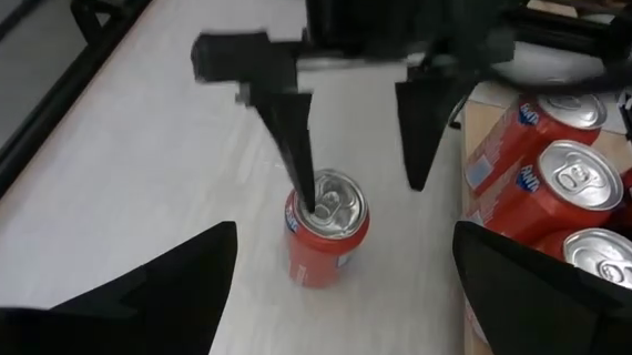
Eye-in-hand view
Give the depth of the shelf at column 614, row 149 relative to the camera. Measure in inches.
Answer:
16.9 in.
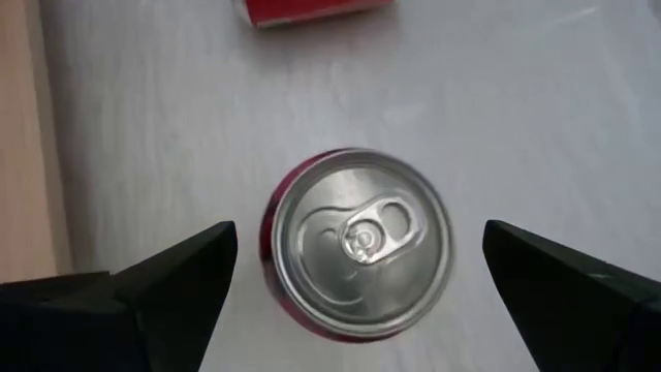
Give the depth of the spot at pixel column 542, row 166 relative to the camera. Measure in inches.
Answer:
9.4 in.
